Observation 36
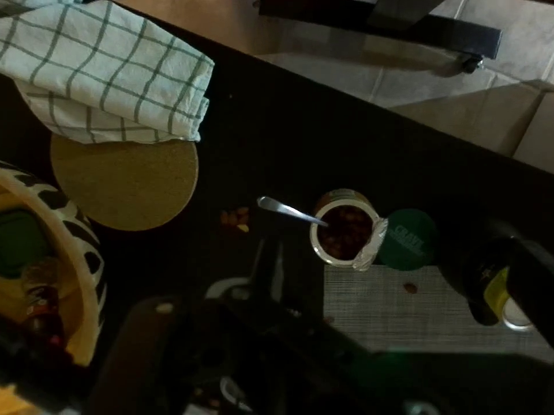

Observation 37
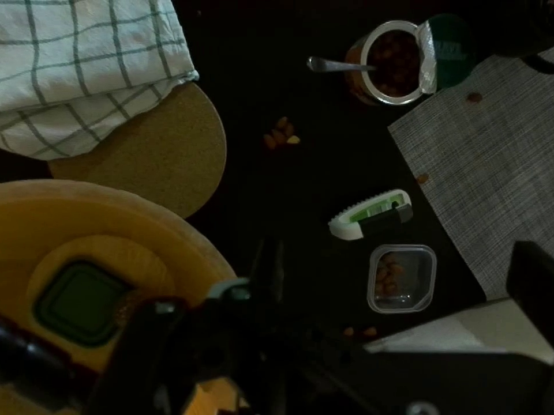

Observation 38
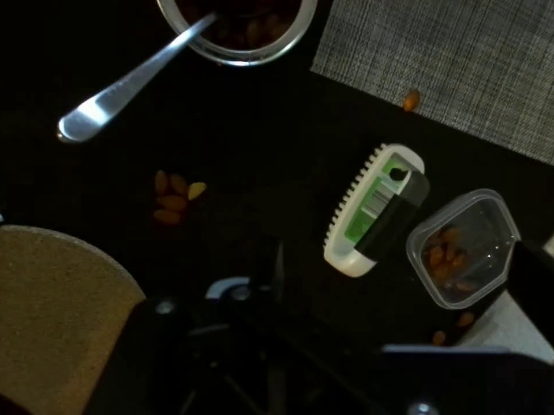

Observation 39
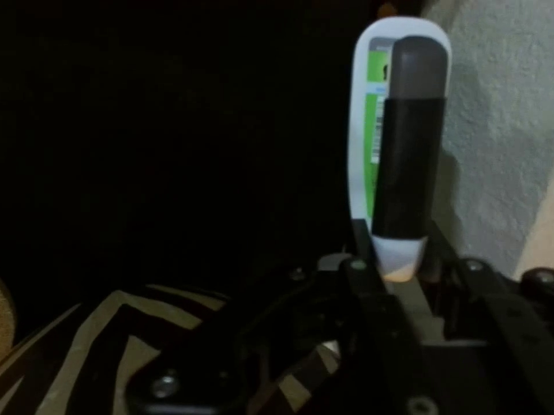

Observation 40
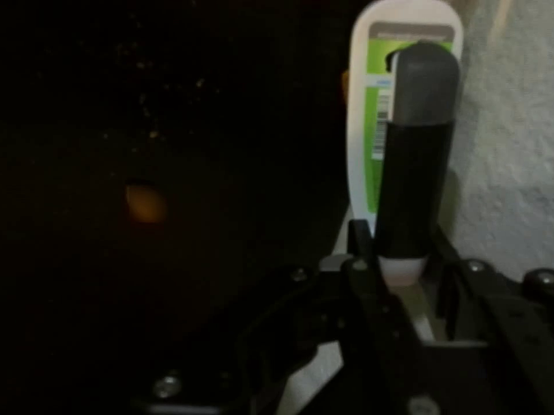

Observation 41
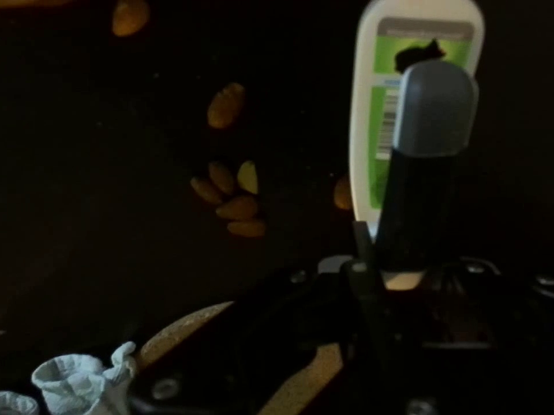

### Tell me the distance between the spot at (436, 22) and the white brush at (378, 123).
Straight line: 1.4 inches.

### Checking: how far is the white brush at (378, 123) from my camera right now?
Its depth is about 5.8 inches.

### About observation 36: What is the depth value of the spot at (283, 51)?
About 47.0 inches.

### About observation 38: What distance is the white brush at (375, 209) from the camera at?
Roughly 11.8 inches.

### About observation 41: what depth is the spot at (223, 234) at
Close to 8.6 inches.

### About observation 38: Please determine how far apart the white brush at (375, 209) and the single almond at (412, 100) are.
3.7 inches or so.

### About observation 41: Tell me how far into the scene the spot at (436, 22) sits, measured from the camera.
That's 5.1 inches.

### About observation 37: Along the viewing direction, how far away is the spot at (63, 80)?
Roughly 16.3 inches.

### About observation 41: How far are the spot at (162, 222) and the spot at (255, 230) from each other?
Just about 1.8 inches.

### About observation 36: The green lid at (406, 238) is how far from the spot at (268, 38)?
Around 33.2 inches, point to point.

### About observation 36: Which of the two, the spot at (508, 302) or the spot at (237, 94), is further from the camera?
The spot at (237, 94), by depth.

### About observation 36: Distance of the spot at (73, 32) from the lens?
Maybe 19.6 inches.

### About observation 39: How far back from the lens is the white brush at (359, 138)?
It's 6.1 inches away.

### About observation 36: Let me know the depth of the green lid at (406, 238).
It's 21.7 inches away.

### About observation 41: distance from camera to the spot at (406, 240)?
I'd estimate 5.5 inches.

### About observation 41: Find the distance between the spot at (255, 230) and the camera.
Approximately 8.5 inches.

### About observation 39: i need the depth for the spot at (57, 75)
Around 7.9 inches.

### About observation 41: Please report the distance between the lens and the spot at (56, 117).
Somewhere near 7.5 inches.

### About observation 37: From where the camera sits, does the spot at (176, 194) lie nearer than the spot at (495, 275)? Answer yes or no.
yes

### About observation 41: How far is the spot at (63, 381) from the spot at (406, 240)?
It comes to 7.7 inches.

